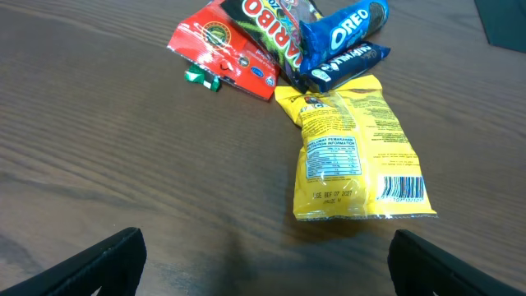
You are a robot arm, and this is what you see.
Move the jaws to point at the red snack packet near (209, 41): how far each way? 5.5 cm left, 5.1 cm up
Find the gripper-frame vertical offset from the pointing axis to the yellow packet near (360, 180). 3.3 cm down
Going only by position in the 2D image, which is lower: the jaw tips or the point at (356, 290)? the point at (356, 290)
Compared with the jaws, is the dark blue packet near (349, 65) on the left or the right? right
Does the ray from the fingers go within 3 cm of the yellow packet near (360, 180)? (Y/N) N
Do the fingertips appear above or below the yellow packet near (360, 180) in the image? below
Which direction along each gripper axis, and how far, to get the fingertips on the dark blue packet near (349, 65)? 9.2 cm right, 2.6 cm up, 22.8 cm forward
